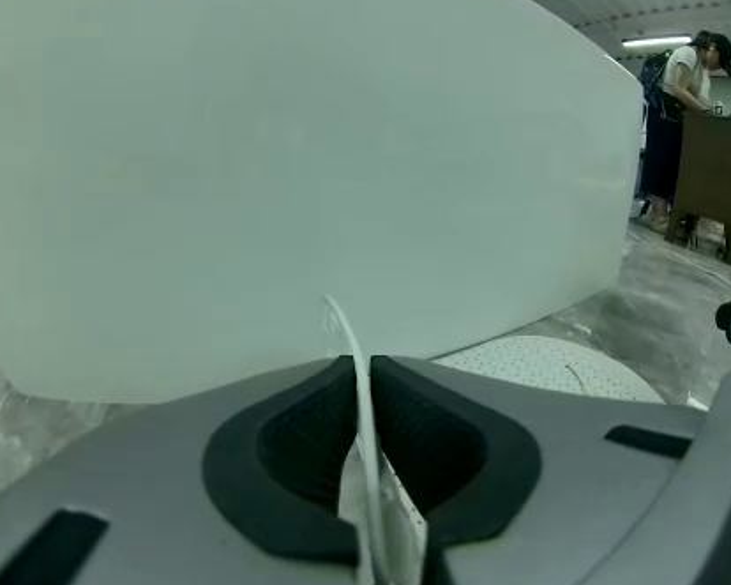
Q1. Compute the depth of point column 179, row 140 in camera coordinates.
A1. 7.4 in

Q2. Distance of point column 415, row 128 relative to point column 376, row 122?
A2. 1.9 in

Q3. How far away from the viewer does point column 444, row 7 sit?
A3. 7.4 in

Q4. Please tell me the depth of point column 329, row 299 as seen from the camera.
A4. 12.6 in

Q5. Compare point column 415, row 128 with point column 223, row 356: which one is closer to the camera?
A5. point column 415, row 128

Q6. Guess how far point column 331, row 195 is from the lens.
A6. 10.4 in

